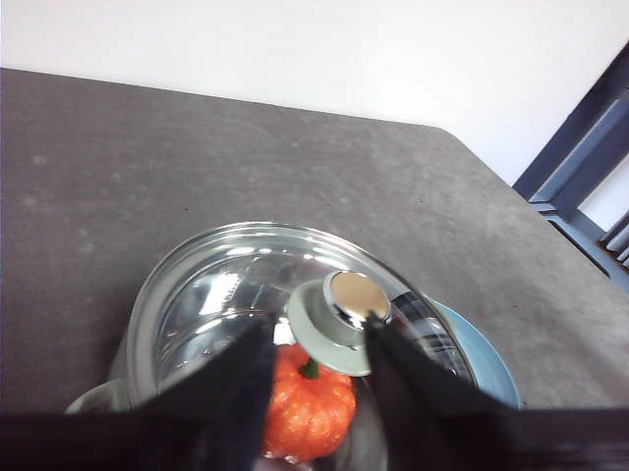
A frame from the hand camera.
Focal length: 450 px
1. Depth of pixel (x=382, y=75) from the viewer, in mm?
~947 mm
2. Estimate how far from the lens pixel (x=567, y=24) is. I need it in mm.
~1074 mm
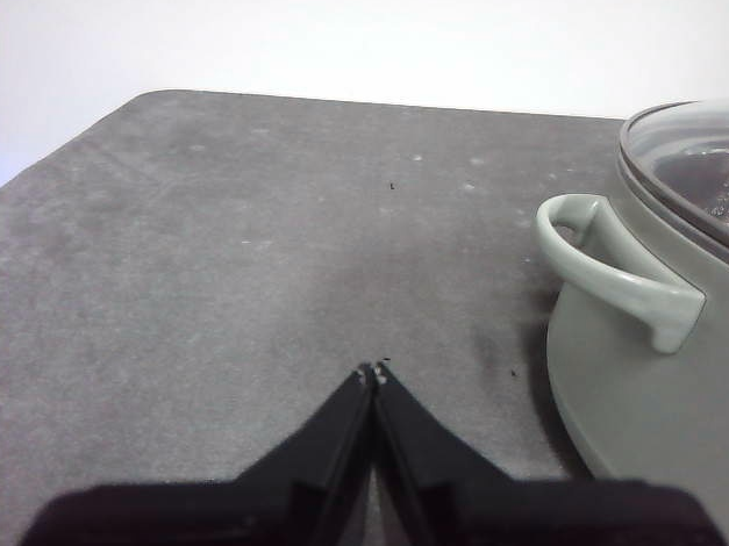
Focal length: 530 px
3. Depth of pixel (x=157, y=461) from the viewer, in mm?
~245 mm
4. Estimate how far from the lens pixel (x=523, y=99) is. I need it in mm.
~736 mm
